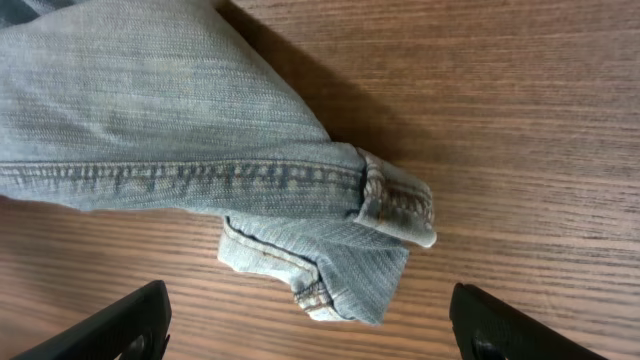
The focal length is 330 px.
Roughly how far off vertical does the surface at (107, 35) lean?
65°
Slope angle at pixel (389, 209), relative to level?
49°
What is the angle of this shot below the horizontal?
62°
